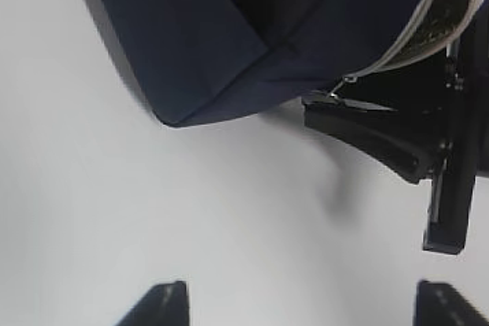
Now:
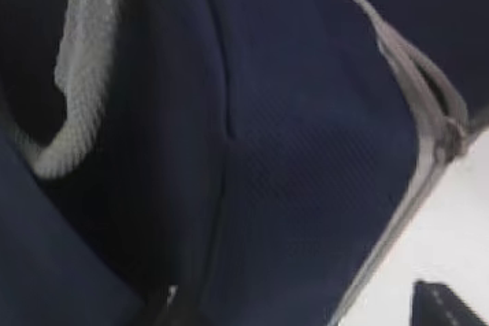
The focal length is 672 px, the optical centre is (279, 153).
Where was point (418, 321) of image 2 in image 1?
on the gripper
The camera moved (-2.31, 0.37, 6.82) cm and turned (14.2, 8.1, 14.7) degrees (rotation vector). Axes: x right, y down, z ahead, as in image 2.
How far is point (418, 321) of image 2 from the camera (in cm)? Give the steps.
Same point in image 1: it moves with the camera, so can't triangulate
Estimated depth ≈ 10.7 cm
